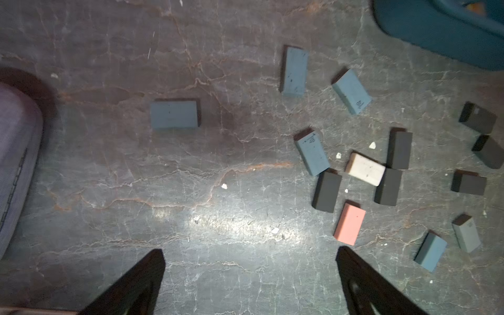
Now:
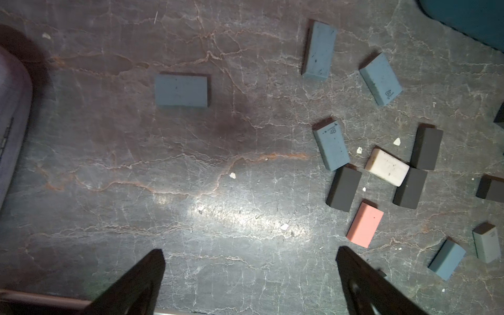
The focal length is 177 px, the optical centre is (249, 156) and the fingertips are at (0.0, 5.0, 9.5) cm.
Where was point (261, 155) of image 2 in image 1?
[249, 166]
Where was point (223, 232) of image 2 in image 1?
[218, 239]
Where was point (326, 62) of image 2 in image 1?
[301, 81]
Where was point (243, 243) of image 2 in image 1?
[237, 248]
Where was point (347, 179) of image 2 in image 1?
[329, 183]
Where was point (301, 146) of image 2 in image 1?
[285, 155]
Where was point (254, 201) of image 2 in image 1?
[245, 209]
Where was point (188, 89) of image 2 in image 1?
[180, 112]
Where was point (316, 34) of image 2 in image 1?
[290, 57]
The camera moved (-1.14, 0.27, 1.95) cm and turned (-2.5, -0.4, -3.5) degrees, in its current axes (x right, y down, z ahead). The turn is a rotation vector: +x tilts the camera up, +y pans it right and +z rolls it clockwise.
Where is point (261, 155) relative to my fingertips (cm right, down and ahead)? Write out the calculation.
Same point in image 1: (249, 166)
Lens distortion: small
Without the rotation = (249, 166) rotated by (2.5, 0.4, 3.5) degrees = (250, 158)
Disparity in x = 250 − 261 = -11 px
Pixels from centre = 250 − 249 = 1 px
Depth = (focal length × move right − pixels from centre × move ahead) ÷ disparity = (177 × (-1.14) − 1 × 1.95) ÷ (-11) = (-201.78 − 1.95) ÷ (-11) = -203.73 ÷ (-11) = 18.5 cm
Right of the camera = (x − centre x) × depth ÷ focal length = (261 − 249) × 18.5 ÷ 177 = 1.3 cm
Down from the camera = (y − centre y) × depth ÷ focal length = (155 − 156) × 18.5 ÷ 177 = -0.1 cm
From the fingertips = (right, down, depth) − fingertips = (1.3, -0.1, 18.5) − (0.0, 5.0, 9.5) = (1.3, -5.1, 9.0) cm
If I closed now, would that point be between the fingertips? no
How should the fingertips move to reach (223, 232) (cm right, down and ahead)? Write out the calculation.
Same point in image 1: (218, 239)
Lens distortion: small
Without the rotation = (218, 239) rotated by (2.5, 0.4, 3.5) degrees = (215, 228)
Disparity in x = 215 − 223 = -8 px, too small to triangulate
Depth by eye ≈ 18.8 cm
Right of the camera ≈ -2.8 cm
Down from the camera ≈ 7.5 cm
From the fingertips = (right, down, depth) − fingertips = (-2.8, 7.5, 18.8) − (0.0, 5.0, 9.5) = (-2.8, 2.5, 9.3) cm
If I closed now, would that point be between the fingertips? no
